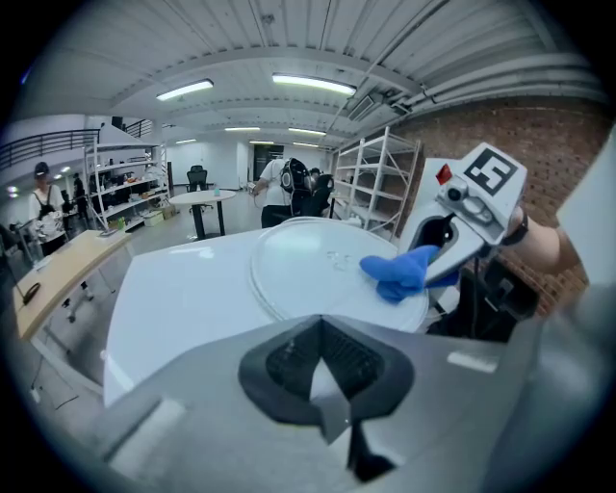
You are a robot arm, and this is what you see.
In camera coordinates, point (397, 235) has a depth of 2.225 meters.
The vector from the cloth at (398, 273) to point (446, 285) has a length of 0.088 meters.
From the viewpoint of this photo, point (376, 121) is 2.450 meters away.
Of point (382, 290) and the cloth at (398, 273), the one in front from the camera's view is the cloth at (398, 273).
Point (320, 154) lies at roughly 4.995 meters from the camera.
